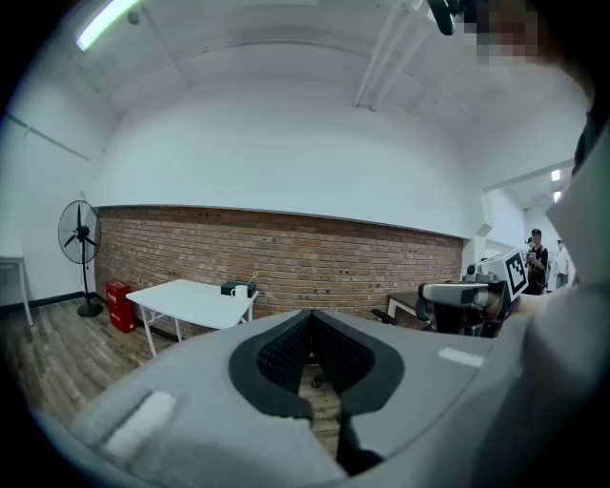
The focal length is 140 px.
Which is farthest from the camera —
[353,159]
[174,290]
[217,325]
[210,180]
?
[353,159]

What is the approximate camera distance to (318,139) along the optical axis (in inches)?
44.03

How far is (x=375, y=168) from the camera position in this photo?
3.816ft

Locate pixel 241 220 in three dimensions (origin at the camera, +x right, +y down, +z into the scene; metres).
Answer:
(-0.560, -0.189, 1.179)

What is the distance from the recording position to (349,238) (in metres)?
1.266

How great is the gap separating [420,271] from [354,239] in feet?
2.990

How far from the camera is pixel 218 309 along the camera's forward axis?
734 mm

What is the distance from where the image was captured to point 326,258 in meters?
1.241

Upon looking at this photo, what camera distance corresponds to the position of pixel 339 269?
125.0cm

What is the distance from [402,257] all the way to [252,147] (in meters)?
1.773

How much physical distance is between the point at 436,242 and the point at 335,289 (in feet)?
4.473

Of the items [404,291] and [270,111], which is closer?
[270,111]

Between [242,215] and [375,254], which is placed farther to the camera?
[375,254]

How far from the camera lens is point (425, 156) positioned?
1.231m

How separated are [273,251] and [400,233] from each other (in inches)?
49.93

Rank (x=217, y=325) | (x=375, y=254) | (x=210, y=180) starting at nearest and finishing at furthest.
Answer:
(x=217, y=325) → (x=210, y=180) → (x=375, y=254)

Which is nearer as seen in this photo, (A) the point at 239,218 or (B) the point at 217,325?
(B) the point at 217,325

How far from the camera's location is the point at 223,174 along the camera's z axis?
40.73 inches

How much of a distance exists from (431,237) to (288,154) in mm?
1765

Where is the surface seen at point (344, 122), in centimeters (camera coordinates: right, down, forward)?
(37.4, -117.4, 114.4)

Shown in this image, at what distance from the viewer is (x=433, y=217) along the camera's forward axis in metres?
1.225

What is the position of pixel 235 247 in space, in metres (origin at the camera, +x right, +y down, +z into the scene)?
(-0.606, 0.043, 1.168)

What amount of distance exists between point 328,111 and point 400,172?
3.113 ft
